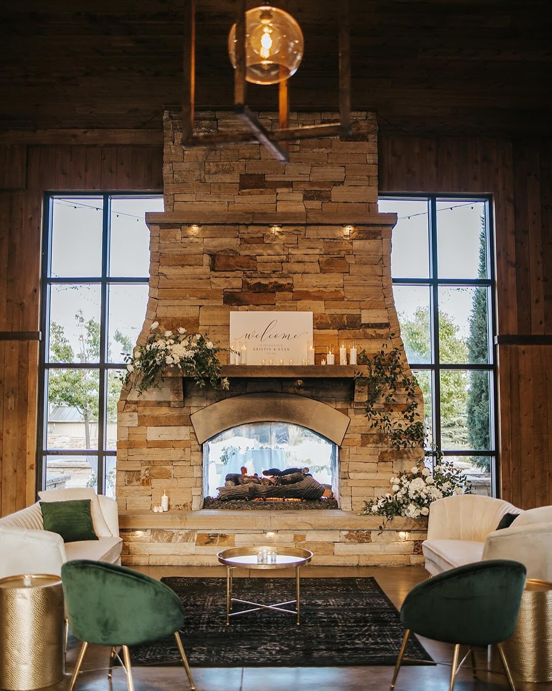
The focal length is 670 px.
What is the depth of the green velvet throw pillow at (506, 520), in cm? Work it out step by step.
Edges: (495, 530), (519, 513)
True span ≈ 18.8 cm
Span in pixels = √((519 − 495)² + (530 − 513)²) = 29 px
Depth = focal length × true span ÷ span in pixels = 670 × 18.8 ÷ 29 = 434.3 cm
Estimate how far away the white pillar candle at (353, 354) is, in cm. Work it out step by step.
Edges: (353, 346), (353, 365)
True span ≈ 17.5 cm
Span in pixels = 365 − 346 = 19 px
Depth = focal length × true span ÷ span in pixels = 670 × 17.5 ÷ 19 = 617.1 cm
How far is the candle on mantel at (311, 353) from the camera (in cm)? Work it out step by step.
Edges: (310, 344), (310, 365)
True span ≈ 20.3 cm
Span in pixels = 365 − 344 = 21 px
Depth = focal length × true span ÷ span in pixels = 670 × 20.3 ÷ 21 = 647.7 cm
